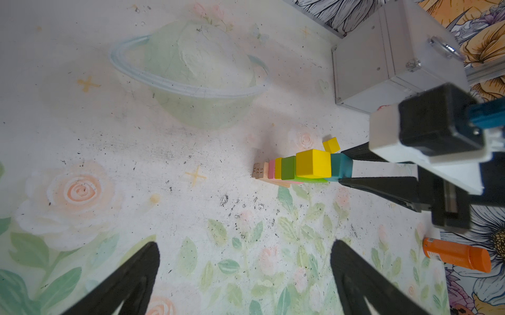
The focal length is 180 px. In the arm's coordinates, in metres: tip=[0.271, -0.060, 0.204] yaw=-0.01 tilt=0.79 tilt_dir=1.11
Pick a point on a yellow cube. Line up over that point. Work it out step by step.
Yellow cube: at (313, 160)
Spot straight below the gripper: (191, 216)
Gap right in the picture ≈ 0.114 m
Gap up in the picture ≈ 0.066 m
Picture right, in the arm's axes = (cos(yaw), sin(yaw)) = (cos(-0.01), sin(-0.01)) = (1.000, -0.010)
Picture up, in the arm's axes = (-sin(yaw), cos(yaw)) = (0.010, 1.000)
Move = gap right * picture right + gap up * picture up = 0.114 * (1.000, -0.010) + 0.066 * (0.010, 1.000) = (0.115, 0.065) m
Goal = tip + move = (0.271, -0.060) + (0.115, 0.065) = (0.386, 0.005) m
Distance to move = sqrt(0.115^2 + 0.065^2) = 0.132 m
Lined up before moving (within 0.02 m)? 0.132 >= 0.02, so no
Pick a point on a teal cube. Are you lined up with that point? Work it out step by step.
Teal cube: at (341, 161)
Spot straight below the gripper: (191, 216)
Gap right in the picture ≈ 0.156 m
Gap up in the picture ≈ 0.067 m
Picture right, in the arm's axes = (cos(yaw), sin(yaw)) = (cos(-0.01), sin(-0.01)) = (1.000, -0.010)
Picture up, in the arm's axes = (-sin(yaw), cos(yaw)) = (0.010, 1.000)
Move = gap right * picture right + gap up * picture up = 0.156 * (1.000, -0.010) + 0.067 * (0.010, 1.000) = (0.157, 0.065) m
Goal = tip + move = (0.271, -0.060) + (0.157, 0.065) = (0.428, 0.005) m
Distance to move = sqrt(0.157^2 + 0.065^2) = 0.170 m
Lined up (within 0.02 m)? 0.170 >= 0.02, so no
